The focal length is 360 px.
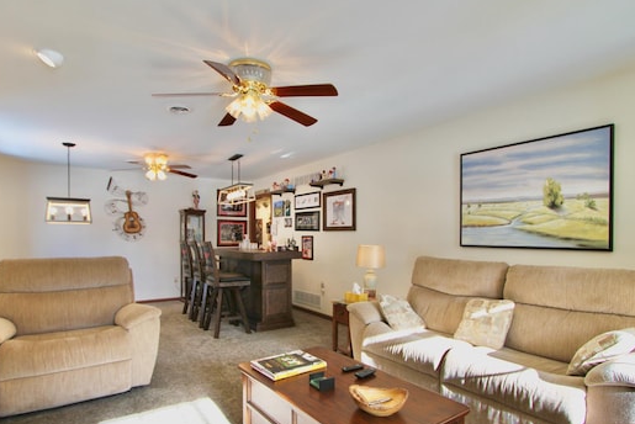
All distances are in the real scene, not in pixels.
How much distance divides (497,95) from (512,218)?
3.43 feet

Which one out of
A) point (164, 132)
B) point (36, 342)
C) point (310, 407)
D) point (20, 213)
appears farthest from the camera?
point (20, 213)

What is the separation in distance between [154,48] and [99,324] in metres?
2.34

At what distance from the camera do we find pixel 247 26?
78.6 inches

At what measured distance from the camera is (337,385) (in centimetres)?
193

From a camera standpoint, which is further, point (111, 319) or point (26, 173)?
point (26, 173)

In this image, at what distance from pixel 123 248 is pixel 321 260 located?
3.64 metres

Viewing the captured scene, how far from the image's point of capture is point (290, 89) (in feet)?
7.48

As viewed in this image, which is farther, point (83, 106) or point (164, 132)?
point (164, 132)

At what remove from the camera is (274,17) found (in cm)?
192

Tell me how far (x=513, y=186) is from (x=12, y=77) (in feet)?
13.1

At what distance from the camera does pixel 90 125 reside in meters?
3.70

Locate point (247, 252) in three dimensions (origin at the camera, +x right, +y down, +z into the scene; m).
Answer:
(-0.98, 0.57, 4.98)

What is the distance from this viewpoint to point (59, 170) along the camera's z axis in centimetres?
593

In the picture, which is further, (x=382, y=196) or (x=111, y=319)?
(x=382, y=196)

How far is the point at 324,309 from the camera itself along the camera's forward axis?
5348 mm

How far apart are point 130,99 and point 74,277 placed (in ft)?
5.39

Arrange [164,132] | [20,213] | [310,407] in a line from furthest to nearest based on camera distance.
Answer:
[20,213], [164,132], [310,407]

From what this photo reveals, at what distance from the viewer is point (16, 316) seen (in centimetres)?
281

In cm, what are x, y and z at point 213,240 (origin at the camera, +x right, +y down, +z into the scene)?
(-215, 61, 739)

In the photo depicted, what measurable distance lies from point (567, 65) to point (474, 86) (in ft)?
1.92

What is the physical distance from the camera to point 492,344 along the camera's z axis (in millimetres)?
2652

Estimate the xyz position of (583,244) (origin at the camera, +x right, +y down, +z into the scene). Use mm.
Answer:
(2016, 255, 2776)
